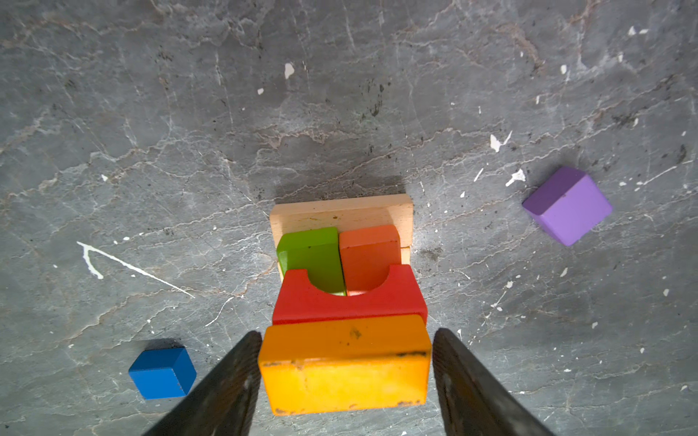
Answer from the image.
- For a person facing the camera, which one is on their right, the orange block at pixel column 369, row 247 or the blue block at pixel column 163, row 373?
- the blue block
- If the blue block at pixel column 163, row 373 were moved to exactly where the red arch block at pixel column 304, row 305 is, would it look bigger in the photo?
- yes
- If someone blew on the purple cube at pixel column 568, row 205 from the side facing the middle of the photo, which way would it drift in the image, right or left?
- right
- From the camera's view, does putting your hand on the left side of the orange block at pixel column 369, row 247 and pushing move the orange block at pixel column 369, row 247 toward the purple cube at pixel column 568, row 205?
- yes
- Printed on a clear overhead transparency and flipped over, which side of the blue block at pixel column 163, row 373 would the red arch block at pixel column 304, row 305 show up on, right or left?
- left
